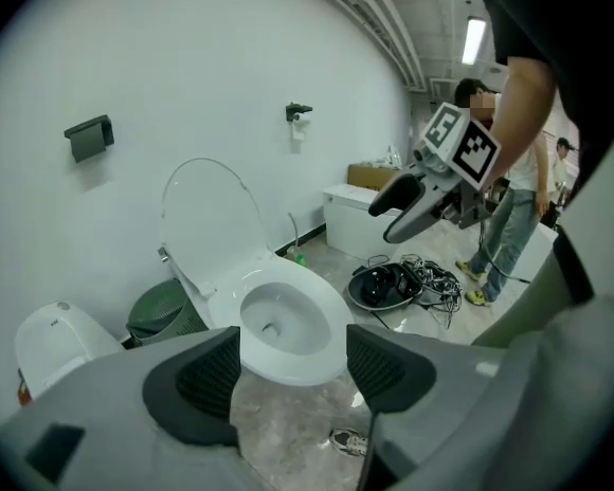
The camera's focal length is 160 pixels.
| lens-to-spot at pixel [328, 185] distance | 154.4 cm |
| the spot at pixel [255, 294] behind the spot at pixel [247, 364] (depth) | 28.8 cm |
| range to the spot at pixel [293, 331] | 60.3 cm |
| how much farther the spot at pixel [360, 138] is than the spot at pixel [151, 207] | 118.8 cm |
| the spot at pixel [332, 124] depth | 126.4 cm |
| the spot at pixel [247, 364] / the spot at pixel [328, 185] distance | 155.9 cm |
